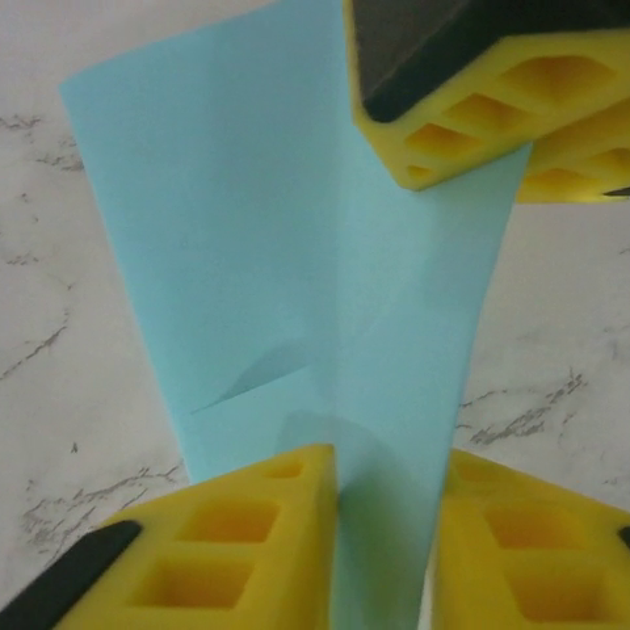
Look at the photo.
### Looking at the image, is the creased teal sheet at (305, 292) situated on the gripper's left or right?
left

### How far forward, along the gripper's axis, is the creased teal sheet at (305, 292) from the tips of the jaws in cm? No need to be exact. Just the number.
4

